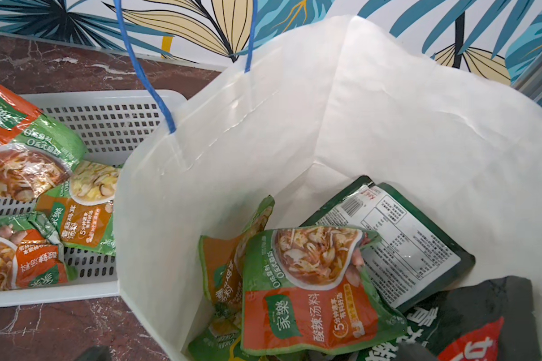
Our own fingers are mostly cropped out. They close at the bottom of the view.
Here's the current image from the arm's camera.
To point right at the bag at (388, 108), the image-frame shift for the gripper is up.
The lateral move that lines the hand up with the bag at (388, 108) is 5.0 inches to the right.
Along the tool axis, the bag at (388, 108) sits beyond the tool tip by 9.0 inches.
